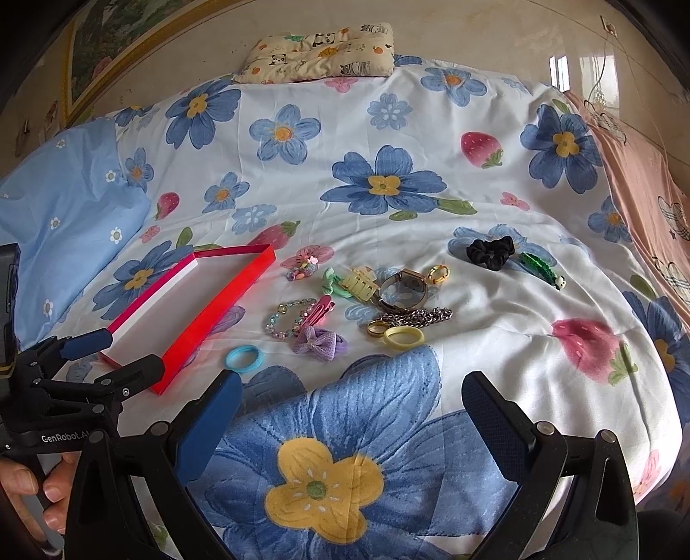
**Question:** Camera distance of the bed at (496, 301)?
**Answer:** Estimated at 27.4 centimetres.

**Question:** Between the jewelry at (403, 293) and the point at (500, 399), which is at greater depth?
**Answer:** The jewelry at (403, 293), it's more distant.

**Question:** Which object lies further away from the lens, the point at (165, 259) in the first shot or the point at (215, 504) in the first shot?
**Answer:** The point at (165, 259) in the first shot sits farther back.

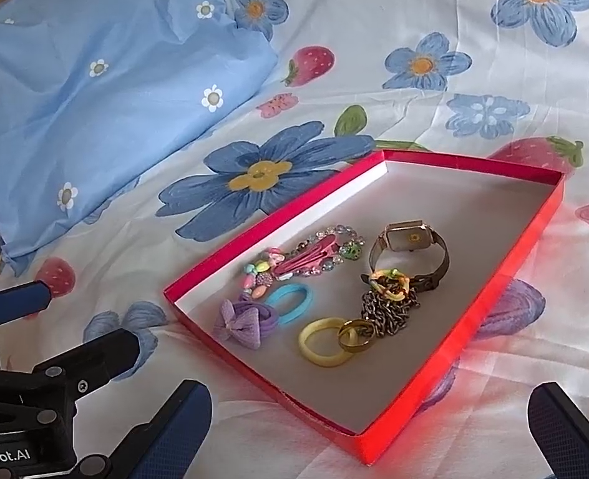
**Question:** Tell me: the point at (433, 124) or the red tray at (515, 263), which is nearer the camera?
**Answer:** It's the red tray at (515, 263).

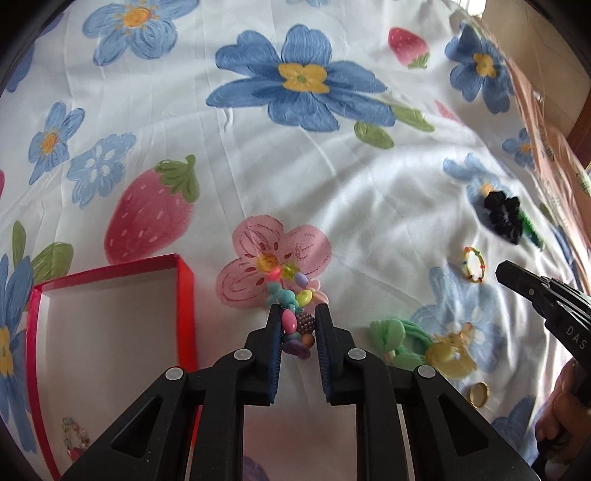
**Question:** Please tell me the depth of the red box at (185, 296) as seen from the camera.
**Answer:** It's 12.6 centimetres away.

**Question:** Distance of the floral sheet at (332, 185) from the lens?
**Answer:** About 18.7 centimetres from the camera.

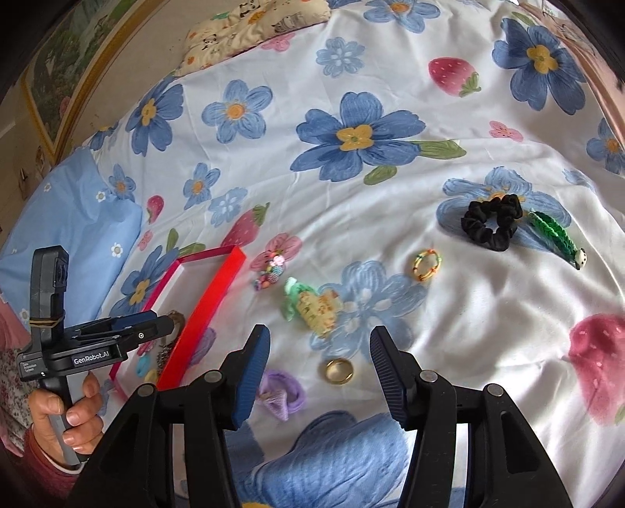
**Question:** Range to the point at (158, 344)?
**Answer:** The depth is 31.5 centimetres.

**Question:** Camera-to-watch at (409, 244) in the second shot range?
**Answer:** Somewhere near 28.3 centimetres.

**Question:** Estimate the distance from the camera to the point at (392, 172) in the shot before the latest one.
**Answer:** Close to 20.5 centimetres.

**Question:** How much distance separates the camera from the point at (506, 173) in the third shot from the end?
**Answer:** It's roughly 31.9 centimetres from the lens.

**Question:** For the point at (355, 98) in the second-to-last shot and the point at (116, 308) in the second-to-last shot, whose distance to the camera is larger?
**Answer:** The point at (355, 98) in the second-to-last shot is farther.

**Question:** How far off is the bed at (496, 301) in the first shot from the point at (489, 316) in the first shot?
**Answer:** Roughly 3.2 centimetres in a straight line.

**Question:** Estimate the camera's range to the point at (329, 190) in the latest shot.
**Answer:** It's roughly 36.3 centimetres from the lens.

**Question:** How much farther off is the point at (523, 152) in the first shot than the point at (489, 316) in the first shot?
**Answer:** Around 25.6 centimetres, I think.

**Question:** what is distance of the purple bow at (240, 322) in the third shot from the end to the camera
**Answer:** Roughly 24.6 centimetres.

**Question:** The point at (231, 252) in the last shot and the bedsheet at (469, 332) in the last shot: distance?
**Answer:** About 33.9 centimetres.

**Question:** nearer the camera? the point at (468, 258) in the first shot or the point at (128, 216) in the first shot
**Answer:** The point at (468, 258) in the first shot sits closer.

